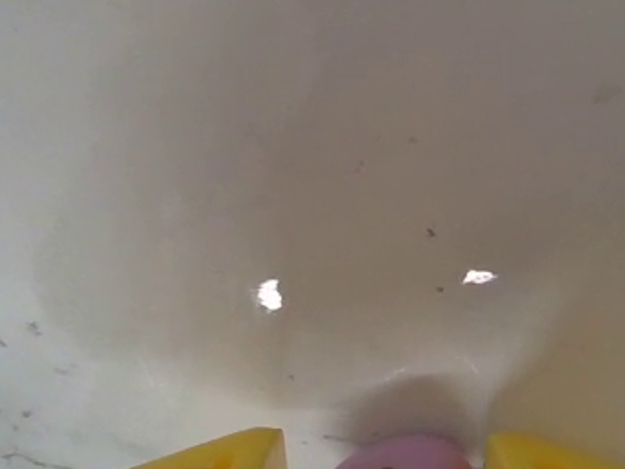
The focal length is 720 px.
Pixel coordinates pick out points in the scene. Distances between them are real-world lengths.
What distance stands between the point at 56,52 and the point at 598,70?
0.197ft

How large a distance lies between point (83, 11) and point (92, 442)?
0.072 metres

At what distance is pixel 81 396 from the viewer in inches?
4.57

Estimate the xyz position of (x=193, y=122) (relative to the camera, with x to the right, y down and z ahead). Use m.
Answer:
(-0.013, -0.013, 0.083)

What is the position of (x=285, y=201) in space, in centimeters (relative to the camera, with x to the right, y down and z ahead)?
(-0.3, -0.4, 8.5)

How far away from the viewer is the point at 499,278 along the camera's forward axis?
81 mm

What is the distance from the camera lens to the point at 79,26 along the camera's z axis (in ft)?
0.267

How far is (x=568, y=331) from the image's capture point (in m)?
0.082

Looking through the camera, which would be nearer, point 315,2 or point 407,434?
point 315,2

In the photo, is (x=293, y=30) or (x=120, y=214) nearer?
(x=293, y=30)

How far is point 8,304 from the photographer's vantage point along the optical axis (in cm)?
11.0

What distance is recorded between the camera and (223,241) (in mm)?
91

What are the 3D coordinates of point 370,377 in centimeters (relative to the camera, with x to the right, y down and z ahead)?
(0.8, 1.9, 9.5)

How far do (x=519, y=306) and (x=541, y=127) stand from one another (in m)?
0.023

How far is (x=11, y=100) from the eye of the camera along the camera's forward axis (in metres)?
0.090

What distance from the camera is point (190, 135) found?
0.277 ft

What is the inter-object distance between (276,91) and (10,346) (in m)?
0.065

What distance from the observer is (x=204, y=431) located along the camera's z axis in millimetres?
112

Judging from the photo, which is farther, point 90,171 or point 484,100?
point 90,171

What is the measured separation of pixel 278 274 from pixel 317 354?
1.3cm
